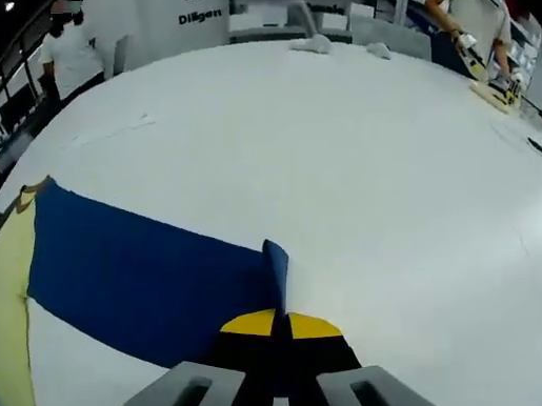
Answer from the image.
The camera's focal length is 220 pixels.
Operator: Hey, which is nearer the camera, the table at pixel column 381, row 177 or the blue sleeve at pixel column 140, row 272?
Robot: blue sleeve
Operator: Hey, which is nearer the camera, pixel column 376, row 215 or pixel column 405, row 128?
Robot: pixel column 376, row 215
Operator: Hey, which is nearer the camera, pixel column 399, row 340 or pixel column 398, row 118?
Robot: pixel column 399, row 340
